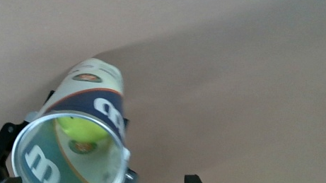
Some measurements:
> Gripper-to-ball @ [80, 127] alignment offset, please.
left: 2.5 cm, then up: 1.1 cm
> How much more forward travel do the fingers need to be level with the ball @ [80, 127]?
7.4 cm
